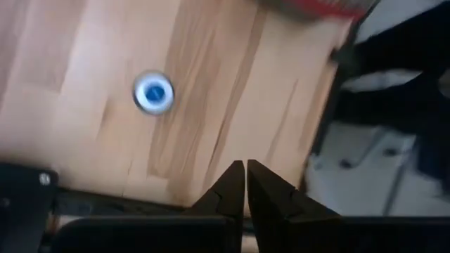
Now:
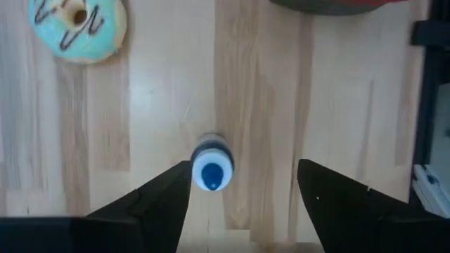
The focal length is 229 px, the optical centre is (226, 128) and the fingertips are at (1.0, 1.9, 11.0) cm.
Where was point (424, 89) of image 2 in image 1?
[329, 97]
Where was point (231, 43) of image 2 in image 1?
[195, 8]
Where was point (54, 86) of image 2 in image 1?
out of view
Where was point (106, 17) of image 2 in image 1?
out of view
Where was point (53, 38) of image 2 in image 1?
out of view
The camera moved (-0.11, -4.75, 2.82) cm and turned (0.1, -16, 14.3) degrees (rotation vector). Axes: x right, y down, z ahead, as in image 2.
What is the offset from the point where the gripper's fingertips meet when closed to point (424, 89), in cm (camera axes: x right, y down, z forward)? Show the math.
Match in image 1: (329, 97)
Lens distortion: small
With the camera's turn undone = (329, 97) rotated by (-0.1, 16, -14.3) degrees = (405, 54)
Disparity in y = 54 - 89 = -35 px
Pixels from centre = 54 - 128 = -74 px
Depth = (focal length * move down - pixels from centre * move ahead) / disparity = (229 * (-4.75) - (-74) * 2.82) / (-35) = (-1087.75 - (-208.68)) / (-35) = -879.07 / (-35) = 25.1 cm
Right of the camera ≈ 22.1 cm
Down from the camera ≈ -4.4 cm
From the fingertips = (right, down, depth) - fingertips = (22.1, -4.4, 25.1) - (1.0, 1.9, 11.0) = (21.1, -6.3, 14.1) cm
Is that point where the fingertips would close? no
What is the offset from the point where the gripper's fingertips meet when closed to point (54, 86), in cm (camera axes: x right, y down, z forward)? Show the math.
Match in image 1: out of view, so can't triangulate
Estimated depth ≈ 23.4 cm
Right of the camera ≈ -17.9 cm
Down from the camera ≈ -4.4 cm
From the fingertips = (right, down, depth) - fingertips = (-17.9, -4.4, 23.4) - (1.0, 1.9, 11.0) = (-18.9, -6.3, 12.4) cm
Is that point where the fingertips would close? no
